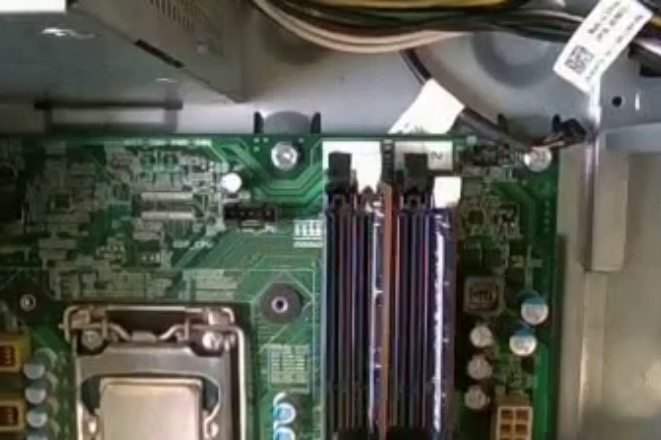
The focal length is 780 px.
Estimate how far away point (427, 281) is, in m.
0.207
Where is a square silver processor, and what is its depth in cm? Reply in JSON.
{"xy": [148, 415], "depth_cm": 22.9}
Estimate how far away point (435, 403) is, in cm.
21.1
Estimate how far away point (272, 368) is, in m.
0.232
